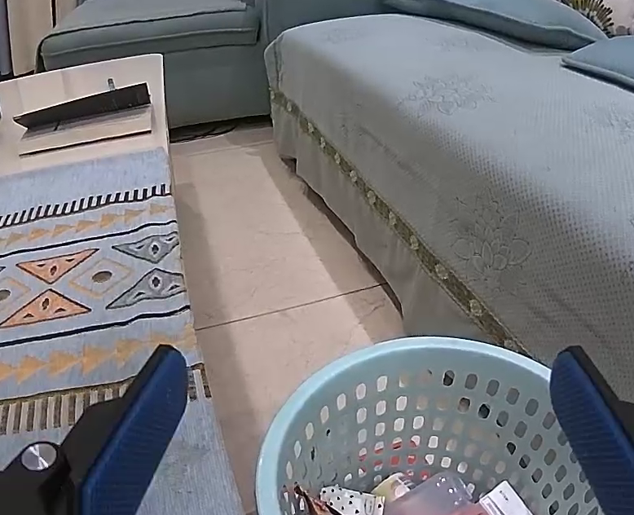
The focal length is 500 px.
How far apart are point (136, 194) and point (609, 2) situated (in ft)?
3.345

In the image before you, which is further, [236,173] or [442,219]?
[236,173]

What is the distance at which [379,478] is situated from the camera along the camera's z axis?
0.474 m

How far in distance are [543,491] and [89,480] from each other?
42.6 centimetres

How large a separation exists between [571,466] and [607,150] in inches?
14.85

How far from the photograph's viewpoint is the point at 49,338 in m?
0.337

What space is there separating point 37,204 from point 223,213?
28.86 inches

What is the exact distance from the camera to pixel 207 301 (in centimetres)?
96.5

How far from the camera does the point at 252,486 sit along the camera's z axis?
25.47 inches

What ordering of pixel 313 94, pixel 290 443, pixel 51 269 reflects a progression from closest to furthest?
pixel 290 443 → pixel 51 269 → pixel 313 94

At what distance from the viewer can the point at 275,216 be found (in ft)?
3.968

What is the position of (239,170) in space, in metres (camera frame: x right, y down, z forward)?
(-0.226, -0.246, 1.418)

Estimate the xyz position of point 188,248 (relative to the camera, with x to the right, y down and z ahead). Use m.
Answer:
(-0.289, -0.017, 1.104)

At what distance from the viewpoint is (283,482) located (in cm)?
32.7

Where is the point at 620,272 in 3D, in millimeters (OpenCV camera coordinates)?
(278, 18, 402)

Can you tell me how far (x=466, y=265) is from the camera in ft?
2.131

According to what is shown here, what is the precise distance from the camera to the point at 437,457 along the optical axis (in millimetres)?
465

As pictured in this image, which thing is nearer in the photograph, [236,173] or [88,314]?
[88,314]

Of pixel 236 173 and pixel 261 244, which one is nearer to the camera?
pixel 261 244

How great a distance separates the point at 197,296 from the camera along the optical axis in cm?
97.4

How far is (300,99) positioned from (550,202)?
80.9 centimetres

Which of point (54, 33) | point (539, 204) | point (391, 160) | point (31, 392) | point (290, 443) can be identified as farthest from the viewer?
point (54, 33)

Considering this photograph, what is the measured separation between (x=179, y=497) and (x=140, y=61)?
1.038 metres
